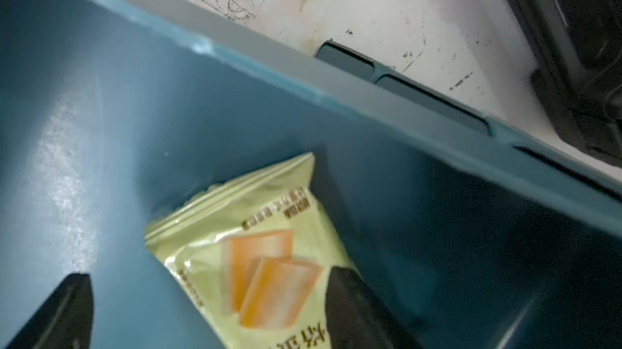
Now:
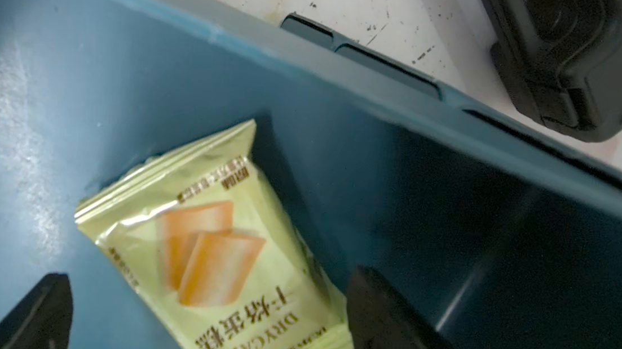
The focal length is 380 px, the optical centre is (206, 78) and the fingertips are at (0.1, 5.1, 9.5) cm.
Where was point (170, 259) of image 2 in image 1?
[233, 282]
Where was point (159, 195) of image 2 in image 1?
[224, 221]
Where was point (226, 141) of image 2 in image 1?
[287, 172]
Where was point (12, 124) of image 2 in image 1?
[88, 152]
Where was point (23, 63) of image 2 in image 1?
[100, 97]
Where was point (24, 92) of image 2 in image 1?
[100, 122]
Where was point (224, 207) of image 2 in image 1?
[285, 235]
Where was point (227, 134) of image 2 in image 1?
[287, 166]
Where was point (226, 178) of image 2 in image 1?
[288, 207]
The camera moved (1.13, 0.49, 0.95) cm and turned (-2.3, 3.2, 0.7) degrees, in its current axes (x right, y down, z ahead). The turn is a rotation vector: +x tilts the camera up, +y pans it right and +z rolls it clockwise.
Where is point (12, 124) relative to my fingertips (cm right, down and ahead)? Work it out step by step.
Match in image 1: (88, 152)
Lens distortion: small
Without the rotation = (88, 152) rotated by (2.3, -3.2, -0.7) degrees = (66, 139)
Parallax in x = 66 - 12 = 54 px
Pixels from centre = 66 - 206 = -140 px
Depth = (focal length * move right - pixels from centre * move ahead) / parallax = (380 * 1.13 - (-140) * 0.95) / 54 = (429.4 - (-133)) / 54 = 562.4 / 54 = 10.4 cm
Right of the camera = (x - centre x) * depth / focal length = (12 - 206) * 10.4 / 380 = -5.3 cm
Down from the camera = (y - centre y) * depth / focal length = (124 - 78) * 10.4 / 380 = 1.3 cm
From the fingertips = (right, down, depth) - fingertips = (-5.3, 1.3, 10.4) - (0.1, 5.1, 9.5) = (-5.4, -3.8, 0.9) cm
Between the fingers? no
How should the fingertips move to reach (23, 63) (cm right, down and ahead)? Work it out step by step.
Match in image 1: (100, 97)
Lens distortion: small
Without the rotation = (100, 97) rotated by (2.3, -3.2, -0.7) degrees = (77, 83)
Parallax in x = 77 - 23 = 54 px
Pixels from centre = 77 - 206 = -129 px
Depth = (focal length * move right - pixels from centre * move ahead) / parallax = (380 * 1.13 - (-129) * 0.95) / 54 = (429.4 - (-122.55)) / 54 = 551.95 / 54 = 10.2 cm
Right of the camera = (x - centre x) * depth / focal length = (23 - 206) * 10.2 / 380 = -4.9 cm
Down from the camera = (y - centre y) * depth / focal length = (63 - 78) * 10.2 / 380 = -0.4 cm
From the fingertips = (right, down, depth) - fingertips = (-4.9, -0.4, 10.2) - (0.1, 5.1, 9.5) = (-5.0, -5.5, 0.7) cm
Between the fingers? no
